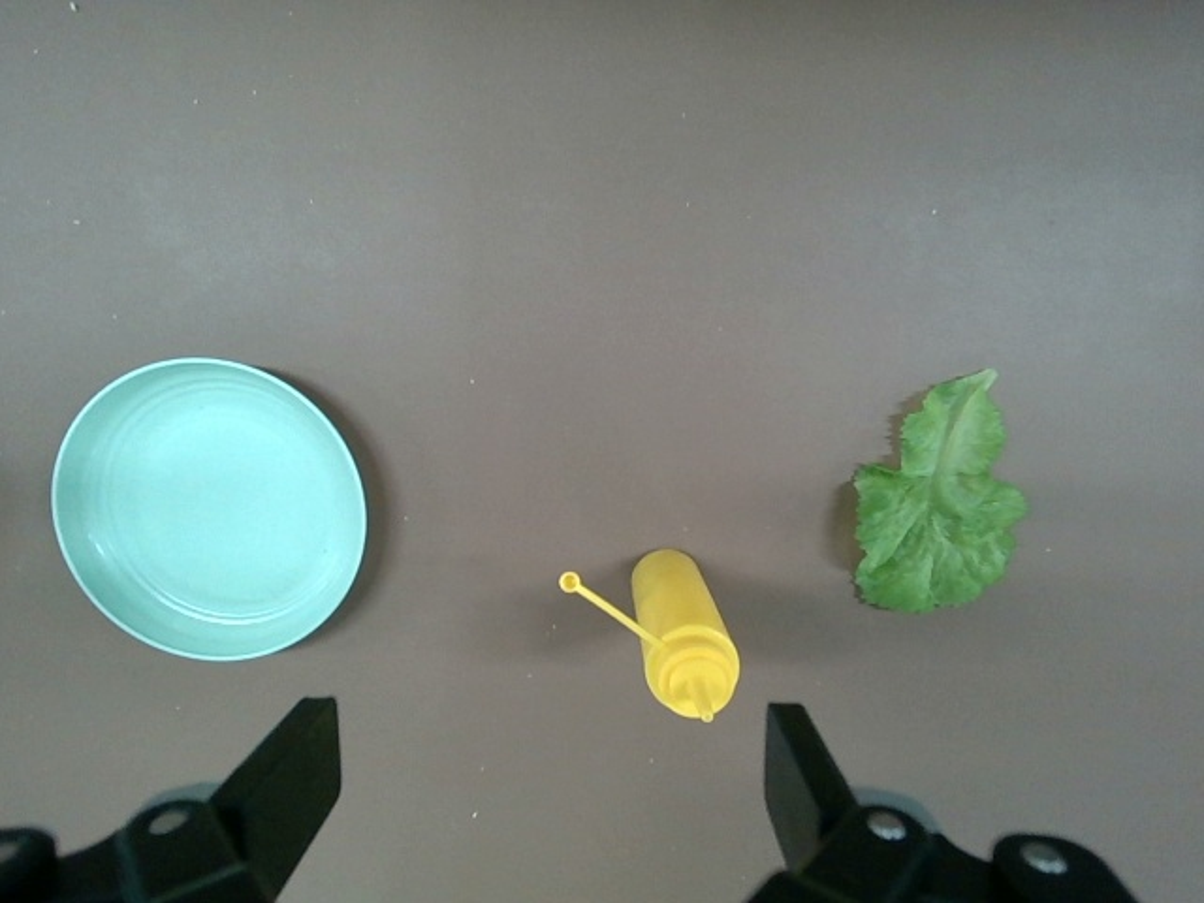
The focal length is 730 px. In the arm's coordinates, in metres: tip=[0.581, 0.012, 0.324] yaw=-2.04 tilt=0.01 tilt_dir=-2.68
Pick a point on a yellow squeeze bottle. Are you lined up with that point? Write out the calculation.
Yellow squeeze bottle: at (691, 659)
Going straight down, the gripper lands at: (580, 483)
Gap right in the picture ≈ 0.056 m
Gap up in the picture ≈ -0.064 m
Picture right, in the arm's axes = (cos(yaw), sin(yaw)) = (cos(-2.04), sin(-2.04)) = (-0.452, -0.892)
Picture up, in the arm's axes = (-sin(yaw), cos(yaw)) = (0.892, -0.452)
Move = gap right × picture right + gap up × picture up = 0.056 × (-0.452, -0.892) + (-0.064) × (0.892, -0.452) = (-0.082, -0.021) m
Goal = tip + move = (0.581, 0.012) + (-0.082, -0.021) = (0.499, -0.009) m
Length of the move = √((-0.082)² + (-0.021)²) = 0.085 m
Lined up (within 0.02 m)? 0.085 ≥ 0.02, so no
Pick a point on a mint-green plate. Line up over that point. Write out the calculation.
Mint-green plate: at (207, 493)
Going straight down, the gripper lands at: (580, 483)
Gap right in the picture ≈ -0.246 m
Gap up in the picture ≈ -0.004 m
Picture right, in the arm's axes = (cos(yaw), sin(yaw)) = (cos(-2.04), sin(-2.04)) = (-0.452, -0.892)
Picture up, in the arm's axes = (-sin(yaw), cos(yaw)) = (0.892, -0.452)
Move = gap right × picture right + gap up × picture up = -0.246 × (-0.452, -0.892) + (-0.004) × (0.892, -0.452) = (0.108, 0.221) m
Goal = tip + move = (0.581, 0.012) + (0.108, 0.221) = (0.689, 0.233) m
Length of the move = √(0.108² + 0.221²) = 0.246 m
Lined up before the move (within 0.02 m)? 0.246 ≥ 0.02, so no
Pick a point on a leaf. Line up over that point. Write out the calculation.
Leaf: at (934, 518)
Going straight down, the gripper lands at: (580, 483)
Gap right in the picture ≈ 0.234 m
Gap up in the picture ≈ -0.024 m
Picture right, in the arm's axes = (cos(yaw), sin(yaw)) = (cos(-2.04), sin(-2.04)) = (-0.452, -0.892)
Picture up, in the arm's axes = (-sin(yaw), cos(yaw)) = (0.892, -0.452)
Move = gap right × picture right + gap up × picture up = 0.234 × (-0.452, -0.892) + (-0.024) × (0.892, -0.452) = (-0.127, -0.198) m
Goal = tip + move = (0.581, 0.012) + (-0.127, -0.198) = (0.454, -0.186) m
Length of the move = √((-0.127)² + (-0.198)²) = 0.235 m
Lined up before the move (within 0.02 m)? 0.235 ≥ 0.02, so no
